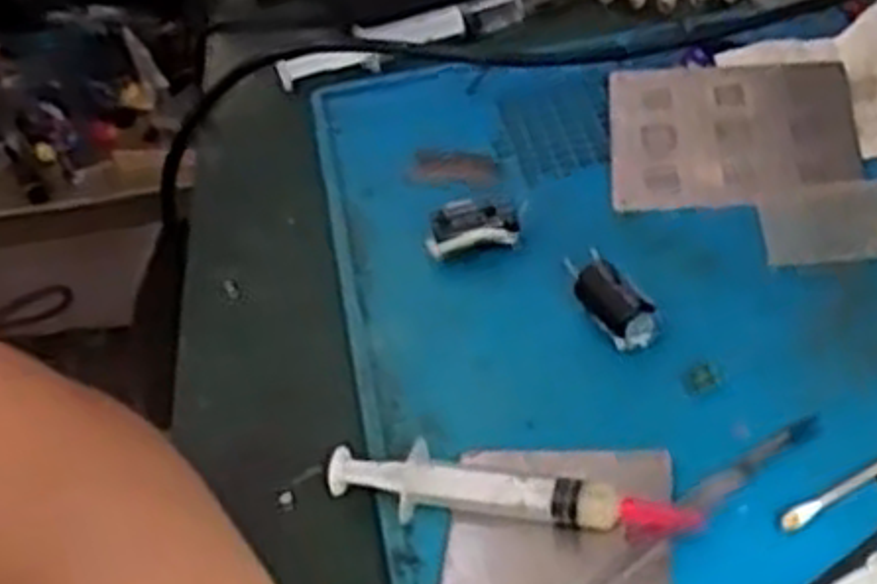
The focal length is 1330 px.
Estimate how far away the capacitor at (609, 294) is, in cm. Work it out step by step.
Edge pixels: (573, 262), (648, 348)
True size ≈ 4.0 cm
Size in the image = √((648 - 573)² + (348 - 262)²) = 114 px
Depth = focal length · true size / size in the image = 1330 · 4.0 / 114 = 46.7 cm
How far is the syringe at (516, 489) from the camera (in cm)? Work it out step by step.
Edge pixels: (326, 467), (705, 522)
True size ≈ 11.6 cm
Size in the image = √((705 - 326)² + (522 - 467)²) = 383 px
Depth = focal length · true size / size in the image = 1330 · 11.6 / 383 = 40.3 cm
